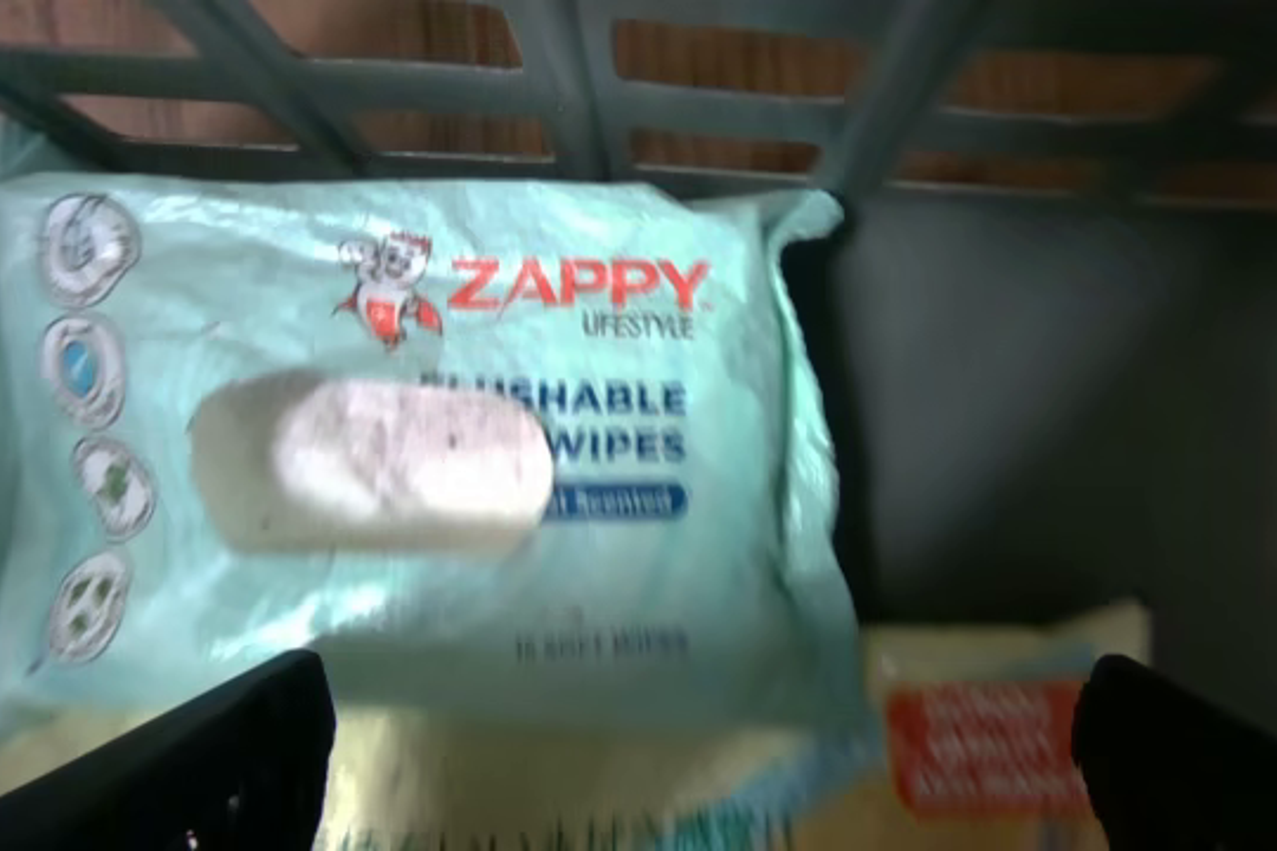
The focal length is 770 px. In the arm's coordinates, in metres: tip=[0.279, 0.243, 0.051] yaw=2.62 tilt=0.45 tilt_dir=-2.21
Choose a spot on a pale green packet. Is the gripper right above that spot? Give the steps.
Pale green packet: at (585, 296)
Spot straight below the gripper: (687, 682)
Offset right in the picture ≈ -0.014 m
Offset up in the picture ≈ 0.050 m
Picture right, in the arm's axes = (cos(yaw), sin(yaw)) = (cos(2.62), sin(2.62)) = (-0.867, 0.498)
Picture up, in the arm's axes = (-sin(yaw), cos(yaw)) = (-0.498, -0.867)
Move = offset right × picture right + offset up × picture up = -0.014 × (-0.867, 0.498) + 0.050 × (-0.498, -0.867) = (-0.013, -0.050) m
Goal = tip + move = (0.279, 0.243) + (-0.013, -0.050) = (0.266, 0.193) m
Distance to move = √((-0.013)² + (-0.050)²) = 0.052 m
Lined up (within 0.02 m)? 0.052 ≥ 0.02, so no
